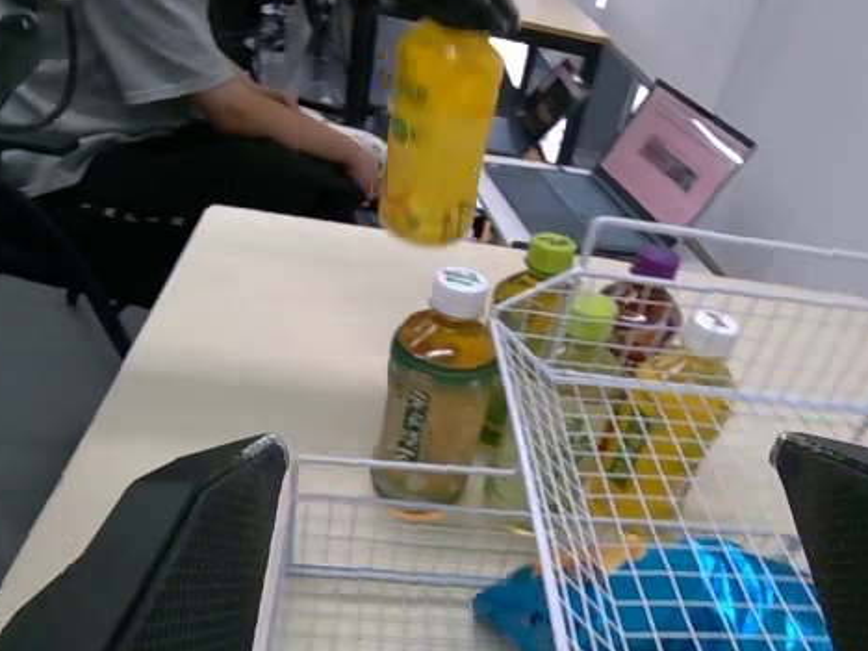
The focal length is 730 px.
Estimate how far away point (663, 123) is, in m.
1.213
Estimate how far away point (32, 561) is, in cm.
35.6
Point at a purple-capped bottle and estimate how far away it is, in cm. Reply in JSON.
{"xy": [648, 325], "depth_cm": 37.6}
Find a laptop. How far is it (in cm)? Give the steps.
Position in the image: (672, 158)
Opposite edges: (523, 225), (731, 126)
Apparent size = √((731 - 523)² + (225 - 126)²) = 230 px
True size ≈ 34.9 cm
Depth = focal length · true size / apparent size = 730 · 34.9 / 230 = 110.8 cm
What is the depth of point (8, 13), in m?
0.349
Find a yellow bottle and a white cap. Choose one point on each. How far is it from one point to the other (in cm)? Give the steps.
Yellow bottle: at (449, 69), depth ≈ 36.2 cm
White cap: at (459, 288), depth ≈ 36.8 cm
Difference in the image plane ≈ 10.9 cm
Depth difference = 36.8 - 36.2 = 0.6 cm
Total distance = √(difference in the image plane² + depth difference²) = √(10.9² + 0.6²) = 10.9 cm
